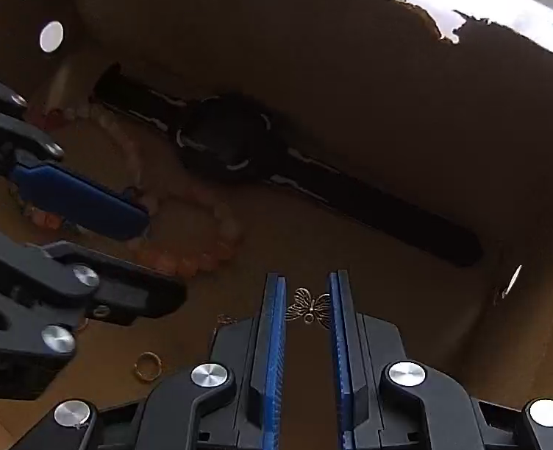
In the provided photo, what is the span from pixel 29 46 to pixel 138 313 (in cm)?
18.9

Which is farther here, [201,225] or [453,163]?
[201,225]

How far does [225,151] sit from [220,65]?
0.041 metres

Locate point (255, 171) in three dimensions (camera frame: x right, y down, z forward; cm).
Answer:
(-1.0, -2.4, 21.0)

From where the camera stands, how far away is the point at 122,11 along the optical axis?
0.208 m

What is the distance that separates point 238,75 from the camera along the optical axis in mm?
205

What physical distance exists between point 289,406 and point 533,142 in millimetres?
143

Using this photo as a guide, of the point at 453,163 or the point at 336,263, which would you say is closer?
the point at 453,163

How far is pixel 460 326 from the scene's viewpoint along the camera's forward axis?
19.1cm

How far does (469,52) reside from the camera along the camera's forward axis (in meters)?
0.127

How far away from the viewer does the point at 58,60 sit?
24.2 cm

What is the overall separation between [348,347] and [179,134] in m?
0.160

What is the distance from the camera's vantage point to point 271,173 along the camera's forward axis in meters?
0.211

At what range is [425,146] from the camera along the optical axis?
17.5cm

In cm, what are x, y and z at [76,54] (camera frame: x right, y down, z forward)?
(-12.6, -10.1, 24.8)

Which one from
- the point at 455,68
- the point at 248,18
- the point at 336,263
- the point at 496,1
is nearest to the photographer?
the point at 455,68

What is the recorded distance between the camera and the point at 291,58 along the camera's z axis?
17.6 centimetres

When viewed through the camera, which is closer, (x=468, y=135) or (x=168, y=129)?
(x=468, y=135)

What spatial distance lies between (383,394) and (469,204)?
135 millimetres

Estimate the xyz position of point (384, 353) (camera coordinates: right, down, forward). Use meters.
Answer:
(0.022, 0.027, 0.089)

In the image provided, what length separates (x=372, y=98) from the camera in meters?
0.170

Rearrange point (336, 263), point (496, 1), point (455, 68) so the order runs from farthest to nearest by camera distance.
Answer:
1. point (496, 1)
2. point (336, 263)
3. point (455, 68)

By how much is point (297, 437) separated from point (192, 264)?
0.294 ft
